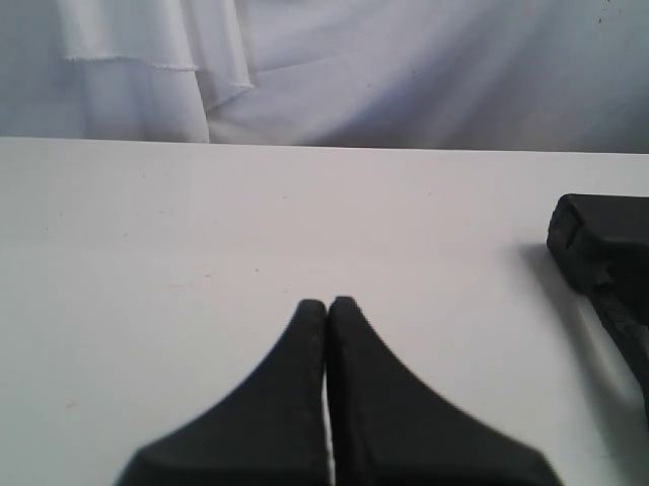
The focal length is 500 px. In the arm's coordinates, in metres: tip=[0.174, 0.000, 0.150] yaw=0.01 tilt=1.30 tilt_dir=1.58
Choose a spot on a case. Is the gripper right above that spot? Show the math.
Case: pixel (606, 244)
Spot straight below the gripper: below the picture
Error right in the picture ~ 0.217 m
Error up in the picture ~ 0.224 m
Picture right, in the arm's axes = (cos(yaw), sin(yaw)) = (cos(0.01), sin(0.01)) = (1.000, 0.010)
Picture up, in the arm's axes = (-sin(yaw), cos(yaw)) = (-0.010, 1.000)
Move = error right * picture right + error up * picture up = 0.217 * (1.000, 0.010) + 0.224 * (-0.010, 1.000) = (0.215, 0.226) m
Goal = tip + move = (0.174, 0.000) + (0.215, 0.226) = (0.389, 0.226) m
Length of the move = sqrt(0.215**2 + 0.226**2) = 0.312 m
Lined up (within 0.02 m)? 0.312 >= 0.02, so no
